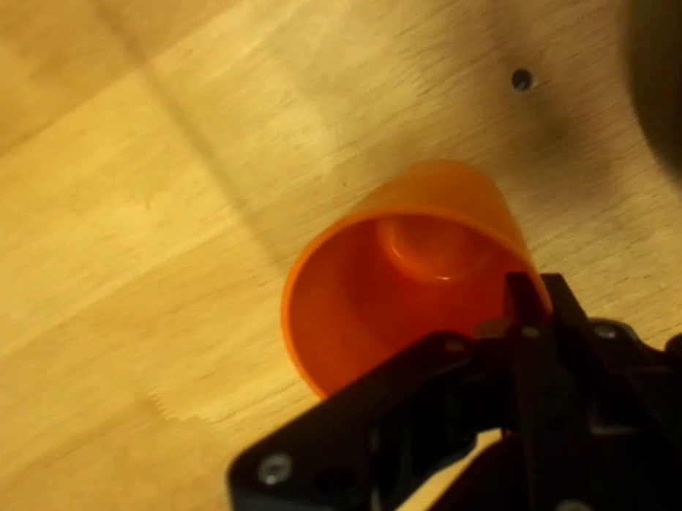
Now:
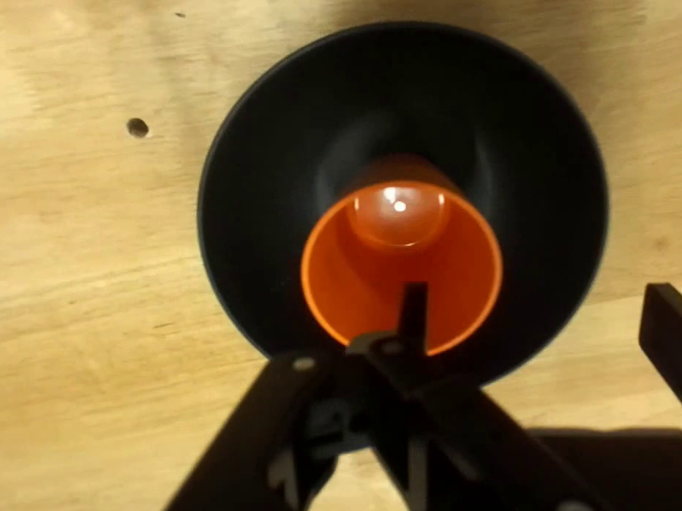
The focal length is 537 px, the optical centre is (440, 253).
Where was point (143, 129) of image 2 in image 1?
[526, 80]
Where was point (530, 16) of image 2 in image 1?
out of view
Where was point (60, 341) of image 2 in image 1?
hidden
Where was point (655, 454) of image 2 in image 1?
on the gripper
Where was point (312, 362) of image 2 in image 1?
on the gripper
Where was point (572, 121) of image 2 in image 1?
out of view
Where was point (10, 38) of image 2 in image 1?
[393, 24]
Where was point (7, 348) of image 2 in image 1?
hidden
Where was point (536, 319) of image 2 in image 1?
out of view
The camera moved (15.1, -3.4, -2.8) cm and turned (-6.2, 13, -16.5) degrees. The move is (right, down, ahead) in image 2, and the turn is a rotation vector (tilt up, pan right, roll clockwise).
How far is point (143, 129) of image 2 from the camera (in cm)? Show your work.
Match in image 1: (526, 80)
Lens distortion: small
Corrected for the turn = (526, 80) rotated by (6.2, -13, 16.5) degrees = (461, 33)
Disparity in x = 461 - 143 = 318 px
Pixels from centre = 461 - 440 = 21 px
Depth = (focal length · move right - pixels from centre · move ahead) / disparity = (537 · 15.1 - 21 · (-2.8)) / 318 = (8108.7 - (-58.8)) / 318 = 8167.5 / 318 = 25.7 cm
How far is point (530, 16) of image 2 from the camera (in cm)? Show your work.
Match in image 1: out of view, so can't triangulate
Estimated depth ≈ 24.8 cm
